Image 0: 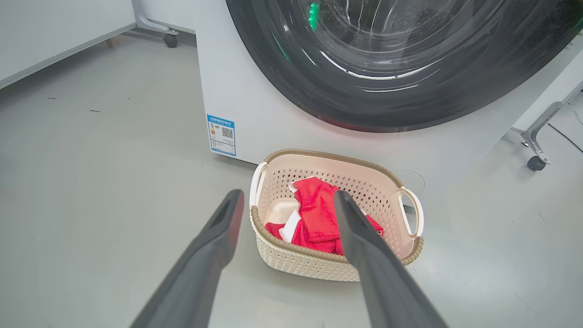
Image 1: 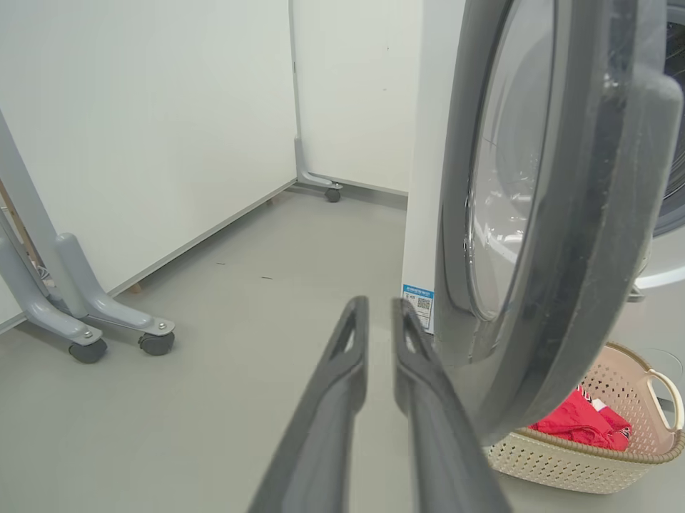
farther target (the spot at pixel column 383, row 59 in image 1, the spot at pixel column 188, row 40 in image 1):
The spot at pixel column 383, row 59 in image 1
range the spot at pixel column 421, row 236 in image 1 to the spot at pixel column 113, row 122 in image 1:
26.8 inches
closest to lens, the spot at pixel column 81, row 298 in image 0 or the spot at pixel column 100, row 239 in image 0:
The spot at pixel column 81, row 298 in image 0
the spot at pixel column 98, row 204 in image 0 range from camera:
15.2 inches
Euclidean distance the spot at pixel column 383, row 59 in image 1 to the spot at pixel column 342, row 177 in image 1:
16.1 inches
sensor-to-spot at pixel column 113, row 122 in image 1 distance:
30.5 inches
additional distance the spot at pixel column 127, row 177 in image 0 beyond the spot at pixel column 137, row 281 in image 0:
4.4 inches
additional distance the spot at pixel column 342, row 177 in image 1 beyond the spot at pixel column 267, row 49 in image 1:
8.9 inches
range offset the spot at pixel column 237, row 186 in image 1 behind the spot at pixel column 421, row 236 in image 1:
20.7 inches
